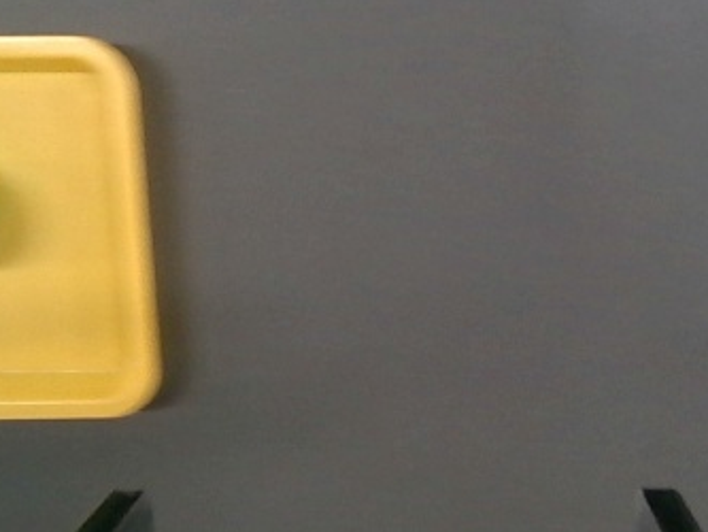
When the point at column 135, row 3 and the point at column 77, row 462 are compared by distance to the camera, the closer is the point at column 135, row 3.
The point at column 538, row 69 is at a depth of 22.0 inches.
The point at column 311, row 298 appears at a camera distance of 24.0 inches.
